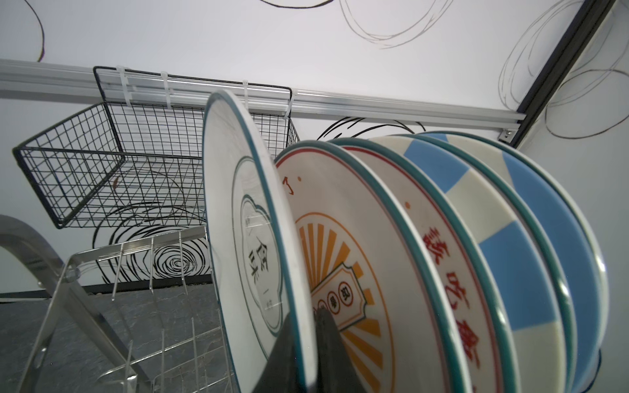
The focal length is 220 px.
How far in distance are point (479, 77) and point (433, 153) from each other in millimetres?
454

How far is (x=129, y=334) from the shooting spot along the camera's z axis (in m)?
0.42

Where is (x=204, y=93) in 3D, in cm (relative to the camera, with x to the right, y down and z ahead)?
(-15.3, -14.2, 32.5)

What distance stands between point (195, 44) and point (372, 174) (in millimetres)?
357

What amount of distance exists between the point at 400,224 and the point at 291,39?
0.36m

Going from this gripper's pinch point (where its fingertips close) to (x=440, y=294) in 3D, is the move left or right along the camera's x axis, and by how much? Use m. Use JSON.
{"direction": "right", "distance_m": 0.041}

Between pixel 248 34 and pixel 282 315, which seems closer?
pixel 282 315

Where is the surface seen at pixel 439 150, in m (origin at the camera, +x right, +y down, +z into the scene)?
(0.074, -0.024, 0.123)

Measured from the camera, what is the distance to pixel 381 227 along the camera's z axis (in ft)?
0.29

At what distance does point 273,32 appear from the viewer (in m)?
0.33

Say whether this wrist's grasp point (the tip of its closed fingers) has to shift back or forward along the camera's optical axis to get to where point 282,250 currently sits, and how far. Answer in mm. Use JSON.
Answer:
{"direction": "back", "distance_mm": 34}

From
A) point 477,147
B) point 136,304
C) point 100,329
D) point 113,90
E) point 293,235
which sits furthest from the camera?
point 136,304

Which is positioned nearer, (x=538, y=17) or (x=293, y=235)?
(x=293, y=235)

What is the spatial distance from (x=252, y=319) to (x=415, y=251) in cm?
13.9

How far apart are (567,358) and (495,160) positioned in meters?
0.10

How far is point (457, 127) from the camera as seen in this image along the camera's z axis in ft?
1.57

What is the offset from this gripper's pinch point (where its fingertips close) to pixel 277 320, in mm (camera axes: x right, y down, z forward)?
(-18, 23, 44)

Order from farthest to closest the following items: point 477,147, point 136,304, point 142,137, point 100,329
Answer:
point 136,304
point 142,137
point 100,329
point 477,147

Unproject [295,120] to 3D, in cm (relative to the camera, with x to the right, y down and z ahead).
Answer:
(-2.2, -13.2, 41.0)

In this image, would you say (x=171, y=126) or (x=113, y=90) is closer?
(x=113, y=90)

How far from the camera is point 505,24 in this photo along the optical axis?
0.39 meters

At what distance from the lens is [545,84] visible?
447mm

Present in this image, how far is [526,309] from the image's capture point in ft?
0.29

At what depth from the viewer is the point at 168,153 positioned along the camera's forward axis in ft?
1.24

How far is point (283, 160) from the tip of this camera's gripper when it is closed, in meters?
0.10

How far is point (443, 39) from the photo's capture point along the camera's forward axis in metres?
0.38

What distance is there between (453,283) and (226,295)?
0.560 feet
